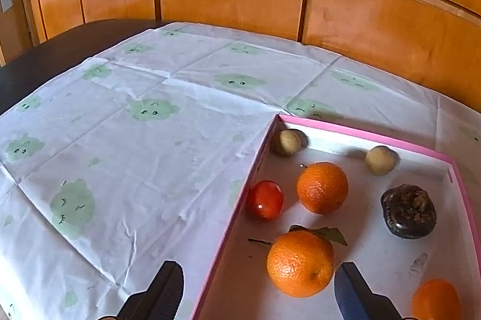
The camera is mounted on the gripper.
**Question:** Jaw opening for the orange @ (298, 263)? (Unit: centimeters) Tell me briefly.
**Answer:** The breadth of the orange @ (298, 263) is about 3.8 cm.

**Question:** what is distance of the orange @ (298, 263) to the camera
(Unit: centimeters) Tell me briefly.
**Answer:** In camera coordinates, the orange @ (298, 263) has a depth of 15.7 cm.

